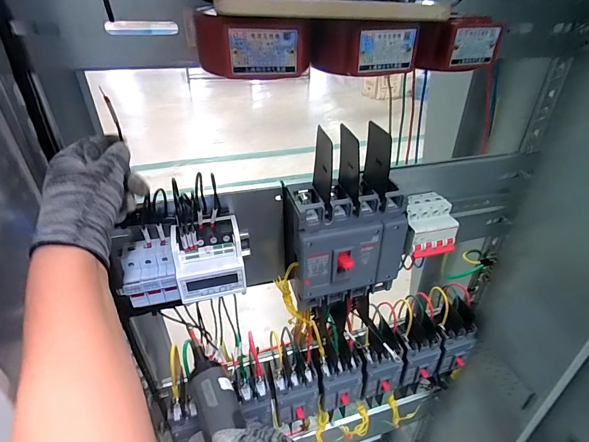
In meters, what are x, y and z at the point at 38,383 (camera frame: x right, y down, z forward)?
(-0.163, 0.104, 0.236)

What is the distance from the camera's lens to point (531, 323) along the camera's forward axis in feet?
2.063

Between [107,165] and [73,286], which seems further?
[107,165]

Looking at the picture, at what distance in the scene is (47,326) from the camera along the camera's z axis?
0.818 ft

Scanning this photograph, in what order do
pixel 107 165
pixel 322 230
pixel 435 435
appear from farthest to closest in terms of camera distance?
pixel 435 435
pixel 322 230
pixel 107 165

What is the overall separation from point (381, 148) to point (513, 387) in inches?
23.59

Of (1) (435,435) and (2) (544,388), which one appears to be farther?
(1) (435,435)

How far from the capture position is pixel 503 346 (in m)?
0.682

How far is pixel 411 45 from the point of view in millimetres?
266

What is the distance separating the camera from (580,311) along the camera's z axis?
1.764ft

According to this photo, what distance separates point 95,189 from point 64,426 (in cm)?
16.7

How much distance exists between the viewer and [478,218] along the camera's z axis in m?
0.628

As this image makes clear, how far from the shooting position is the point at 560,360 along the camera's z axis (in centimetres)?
60.0

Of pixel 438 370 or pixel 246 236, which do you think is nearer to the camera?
pixel 246 236

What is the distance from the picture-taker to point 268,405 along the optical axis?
0.585 metres

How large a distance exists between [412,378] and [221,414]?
0.493m

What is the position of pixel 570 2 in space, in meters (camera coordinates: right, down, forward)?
(0.366, -0.289, 0.436)

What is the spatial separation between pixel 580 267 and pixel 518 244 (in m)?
0.109

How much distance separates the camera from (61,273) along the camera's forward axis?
260 millimetres

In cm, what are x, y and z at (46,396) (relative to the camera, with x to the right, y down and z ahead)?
(-15.7, 11.2, 23.3)

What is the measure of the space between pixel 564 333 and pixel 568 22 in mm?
495

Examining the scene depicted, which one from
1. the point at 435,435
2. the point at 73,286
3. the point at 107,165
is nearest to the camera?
the point at 73,286

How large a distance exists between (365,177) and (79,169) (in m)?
0.310
